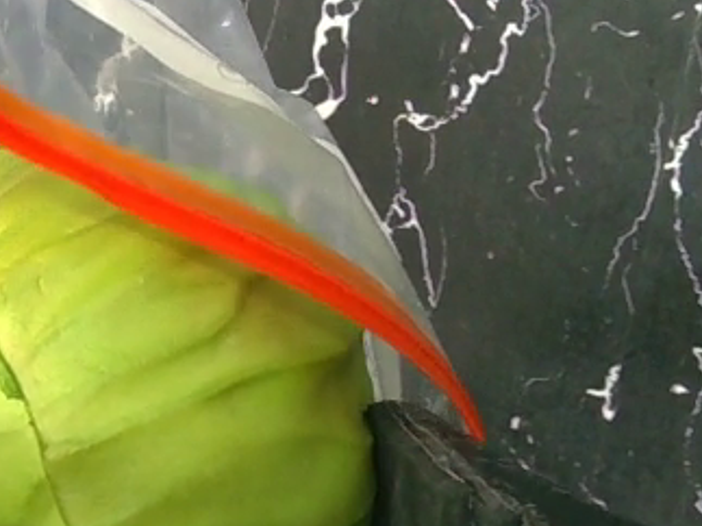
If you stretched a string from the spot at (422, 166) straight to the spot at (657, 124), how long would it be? 7.6 cm.
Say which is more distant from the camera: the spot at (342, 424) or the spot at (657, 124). The spot at (657, 124).
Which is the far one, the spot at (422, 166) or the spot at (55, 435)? The spot at (422, 166).
